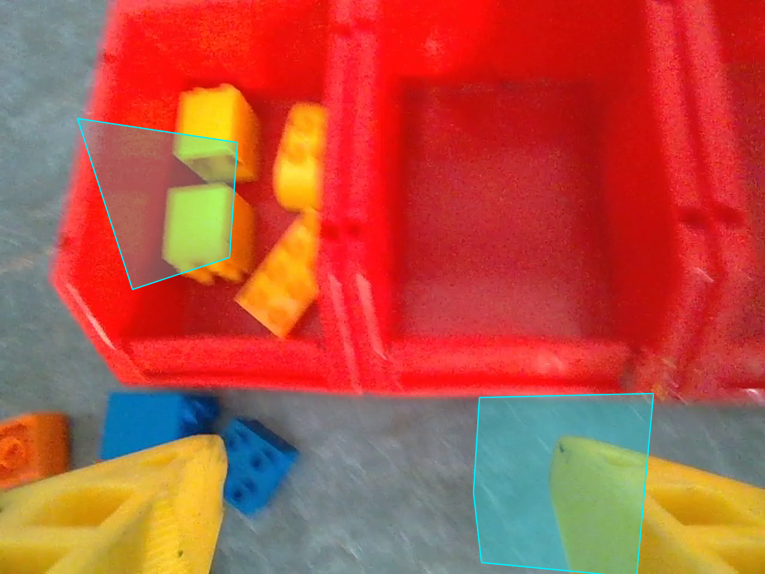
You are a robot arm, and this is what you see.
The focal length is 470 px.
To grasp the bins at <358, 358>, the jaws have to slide left.
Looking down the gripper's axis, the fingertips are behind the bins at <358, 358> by 0.09 meters.
